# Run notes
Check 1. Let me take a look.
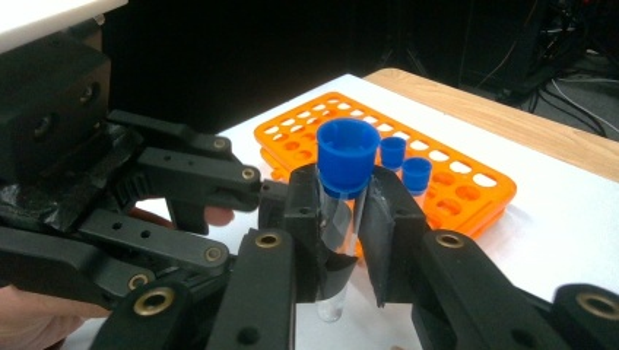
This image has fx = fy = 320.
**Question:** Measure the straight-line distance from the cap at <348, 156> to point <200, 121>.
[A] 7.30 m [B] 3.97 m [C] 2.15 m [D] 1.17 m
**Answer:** D

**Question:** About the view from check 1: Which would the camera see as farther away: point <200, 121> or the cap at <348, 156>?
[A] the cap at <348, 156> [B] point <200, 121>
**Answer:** B

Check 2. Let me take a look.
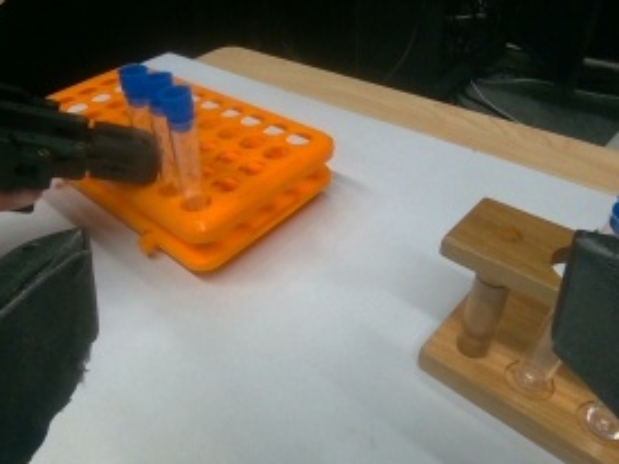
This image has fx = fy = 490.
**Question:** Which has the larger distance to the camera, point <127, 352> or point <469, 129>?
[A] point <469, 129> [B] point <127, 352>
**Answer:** A

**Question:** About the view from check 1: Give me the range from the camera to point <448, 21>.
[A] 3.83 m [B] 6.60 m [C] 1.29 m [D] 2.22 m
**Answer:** C

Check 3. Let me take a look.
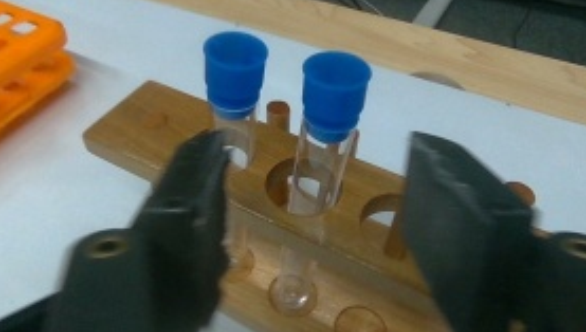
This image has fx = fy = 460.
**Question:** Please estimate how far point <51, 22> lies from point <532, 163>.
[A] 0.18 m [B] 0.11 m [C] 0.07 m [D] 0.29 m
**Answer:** D

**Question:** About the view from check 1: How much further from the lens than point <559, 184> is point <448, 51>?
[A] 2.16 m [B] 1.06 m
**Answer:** B

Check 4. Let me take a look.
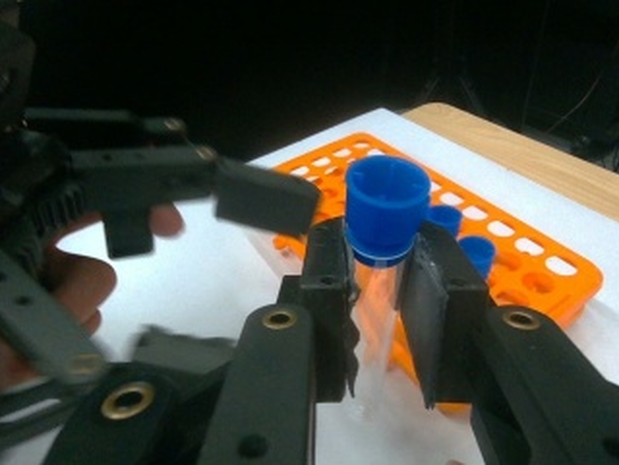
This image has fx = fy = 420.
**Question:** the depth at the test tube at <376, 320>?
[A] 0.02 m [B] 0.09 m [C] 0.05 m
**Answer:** B

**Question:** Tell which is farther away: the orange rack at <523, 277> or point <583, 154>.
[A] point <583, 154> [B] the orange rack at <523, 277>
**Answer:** A

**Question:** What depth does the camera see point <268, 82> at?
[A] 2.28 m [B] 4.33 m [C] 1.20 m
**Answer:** C

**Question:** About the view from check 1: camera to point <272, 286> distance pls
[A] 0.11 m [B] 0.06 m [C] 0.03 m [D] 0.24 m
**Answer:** B

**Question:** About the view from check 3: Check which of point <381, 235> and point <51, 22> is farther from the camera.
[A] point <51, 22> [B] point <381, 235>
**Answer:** A

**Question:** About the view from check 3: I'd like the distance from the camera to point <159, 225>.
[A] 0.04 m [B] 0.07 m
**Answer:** B

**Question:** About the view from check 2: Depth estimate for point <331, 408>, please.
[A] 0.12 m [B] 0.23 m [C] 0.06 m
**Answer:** B

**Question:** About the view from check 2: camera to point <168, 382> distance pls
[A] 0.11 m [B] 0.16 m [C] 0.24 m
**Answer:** C

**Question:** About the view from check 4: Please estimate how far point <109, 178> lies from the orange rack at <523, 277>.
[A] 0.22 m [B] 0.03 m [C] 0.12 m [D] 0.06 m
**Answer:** A

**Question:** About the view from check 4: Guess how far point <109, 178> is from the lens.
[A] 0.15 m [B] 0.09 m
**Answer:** A

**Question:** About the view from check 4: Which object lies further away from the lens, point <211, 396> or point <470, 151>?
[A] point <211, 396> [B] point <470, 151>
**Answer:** B

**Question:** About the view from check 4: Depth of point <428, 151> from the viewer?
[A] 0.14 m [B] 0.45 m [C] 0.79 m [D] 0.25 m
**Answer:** B

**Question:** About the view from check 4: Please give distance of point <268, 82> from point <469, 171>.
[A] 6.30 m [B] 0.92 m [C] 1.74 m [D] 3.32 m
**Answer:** B

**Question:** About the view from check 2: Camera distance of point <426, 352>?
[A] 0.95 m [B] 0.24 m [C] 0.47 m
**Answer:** B

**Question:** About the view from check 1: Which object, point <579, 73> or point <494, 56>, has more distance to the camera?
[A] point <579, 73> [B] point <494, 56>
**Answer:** A

